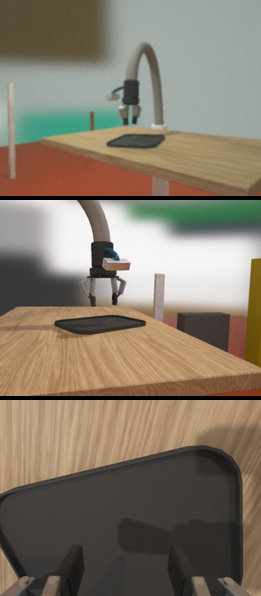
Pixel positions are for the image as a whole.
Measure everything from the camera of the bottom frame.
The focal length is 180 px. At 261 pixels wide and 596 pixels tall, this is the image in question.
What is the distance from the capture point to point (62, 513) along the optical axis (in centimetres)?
18.3

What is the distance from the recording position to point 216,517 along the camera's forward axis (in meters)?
0.181

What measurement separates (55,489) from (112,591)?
143mm

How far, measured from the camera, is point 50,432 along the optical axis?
0.159 meters

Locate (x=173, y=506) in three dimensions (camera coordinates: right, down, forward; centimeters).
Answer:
(4.3, 0.8, 17.8)

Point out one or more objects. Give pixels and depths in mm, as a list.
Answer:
- tray [127,528]: 187 mm

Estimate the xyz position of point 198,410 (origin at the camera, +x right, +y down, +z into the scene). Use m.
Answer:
(0.057, -0.072, 0.152)

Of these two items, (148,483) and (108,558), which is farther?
(108,558)

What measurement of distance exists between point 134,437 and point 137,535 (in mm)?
99

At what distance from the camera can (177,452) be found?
0.153m

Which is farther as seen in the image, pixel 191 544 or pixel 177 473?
pixel 191 544

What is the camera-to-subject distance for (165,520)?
0.183 metres

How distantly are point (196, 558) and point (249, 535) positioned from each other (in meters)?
0.059

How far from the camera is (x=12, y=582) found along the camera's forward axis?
0.221 meters

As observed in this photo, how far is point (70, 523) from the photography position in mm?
187

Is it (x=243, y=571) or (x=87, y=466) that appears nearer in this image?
(x=87, y=466)

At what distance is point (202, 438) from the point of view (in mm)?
159

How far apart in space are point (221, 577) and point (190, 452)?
15.0 cm
